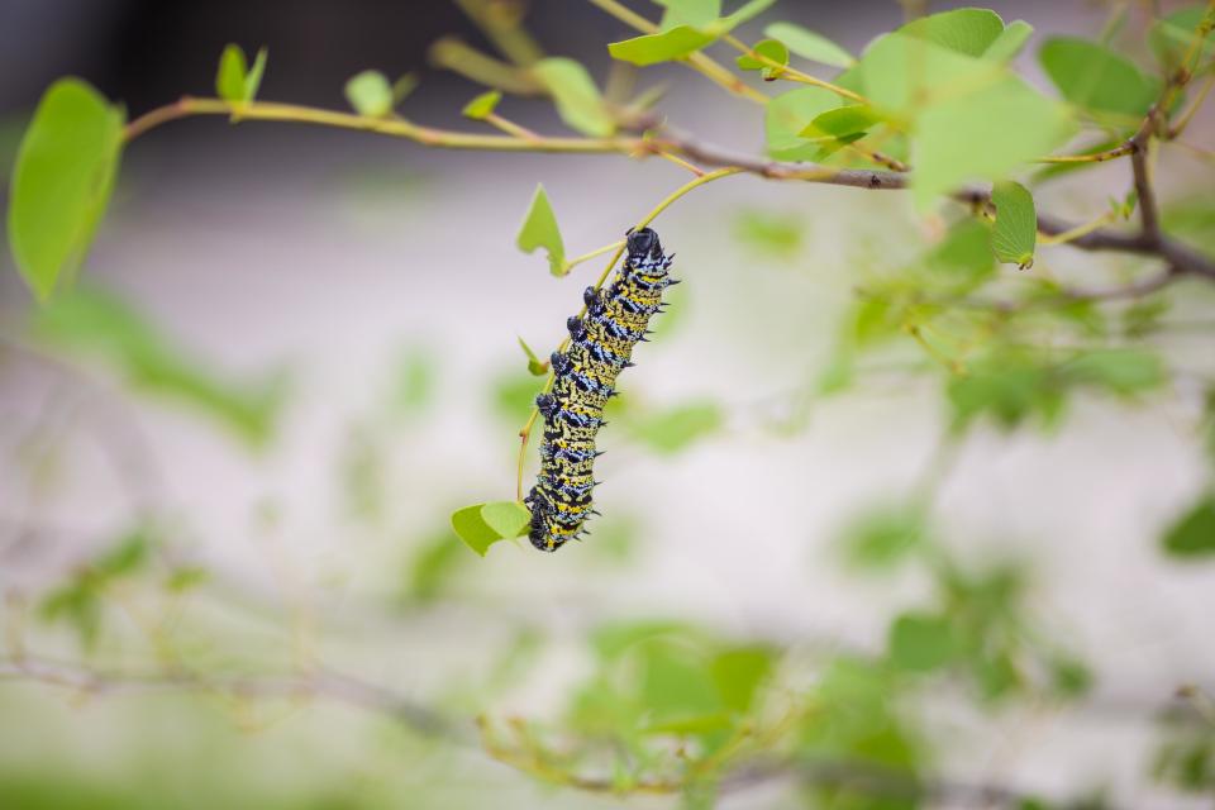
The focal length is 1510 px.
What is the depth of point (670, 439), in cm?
41.8
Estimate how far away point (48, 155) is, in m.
0.332
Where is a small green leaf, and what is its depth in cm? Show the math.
Position in the image: (62, 182)
Opposite edges: (37, 296), (85, 84)
Apparent size = √((85 − 37)² + (296 − 84)²) = 217 px
Actual size ≈ 4.8 cm
Depth = focal length × actual size / apparent size = 1510 × 4.8 / 217 = 33.4 cm
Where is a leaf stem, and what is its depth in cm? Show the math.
Position in the image: (599, 282)
Opposite edges: (515, 498), (730, 166)
Apparent size = √((730 − 515)² + (498 − 166)²) = 396 px
Actual size ≈ 7.7 cm
Depth = focal length × actual size / apparent size = 1510 × 7.7 / 396 = 29.4 cm
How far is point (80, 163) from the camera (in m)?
0.329
